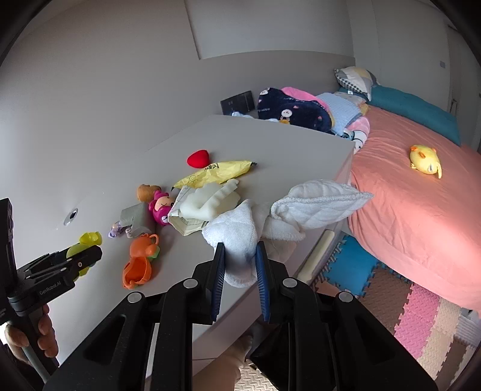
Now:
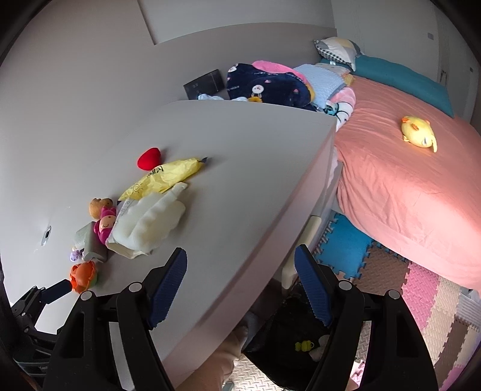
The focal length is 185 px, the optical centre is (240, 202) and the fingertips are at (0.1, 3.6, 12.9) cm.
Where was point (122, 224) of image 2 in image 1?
[191, 200]
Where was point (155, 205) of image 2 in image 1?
[222, 189]
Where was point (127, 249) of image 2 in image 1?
[185, 225]
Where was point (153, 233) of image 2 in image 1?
[221, 209]
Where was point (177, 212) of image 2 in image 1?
[235, 199]
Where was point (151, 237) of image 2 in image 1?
[219, 211]
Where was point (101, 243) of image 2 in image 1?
[154, 220]
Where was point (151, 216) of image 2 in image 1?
[221, 195]
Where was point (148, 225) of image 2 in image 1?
[220, 201]
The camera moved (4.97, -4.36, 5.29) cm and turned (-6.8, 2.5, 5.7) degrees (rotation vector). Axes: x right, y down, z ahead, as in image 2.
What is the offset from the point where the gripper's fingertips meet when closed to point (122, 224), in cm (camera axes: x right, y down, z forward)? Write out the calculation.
Same point in image 1: (191, 200)
Lens distortion: too large to triangulate
Estimated depth ~ 15.6 cm
Right of the camera ~ -11.8 cm
Down from the camera ~ 2.2 cm
Offset = (right, down, depth) - fingertips = (-11.8, 2.2, 15.6) - (0.1, 3.6, 12.9) = (-11.9, -1.4, 2.7) cm
Between the fingers? no
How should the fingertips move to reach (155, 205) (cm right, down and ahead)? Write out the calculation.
Same point in image 1: (222, 189)
Lens distortion: too large to triangulate
Estimated depth ~ 17.0 cm
Right of the camera ~ -8.4 cm
Down from the camera ~ 0.3 cm
Offset = (right, down, depth) - fingertips = (-8.4, 0.3, 17.0) - (0.1, 3.6, 12.9) = (-8.5, -3.3, 4.1) cm
Between the fingers? no
